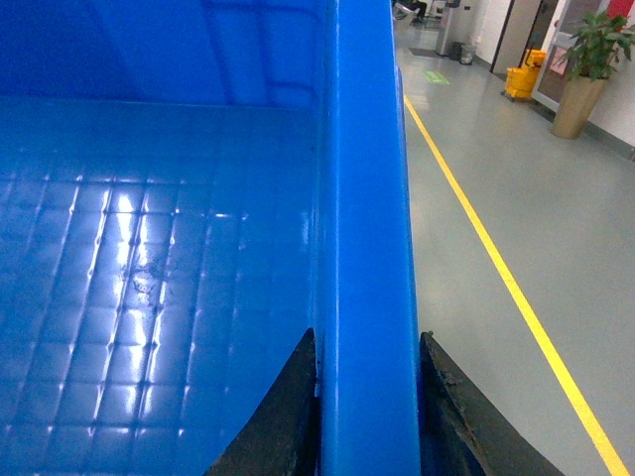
In camera coordinates, the spot at pixel <395, 245> has a depth of 7.7cm.
In the real scene, the spot at pixel <382, 336> and the spot at pixel <351, 182> are separated by 3.2cm, point to point.
The 3D distance between the spot at pixel <326, 366> and the spot at pixel <163, 152> comes to 24.2cm.
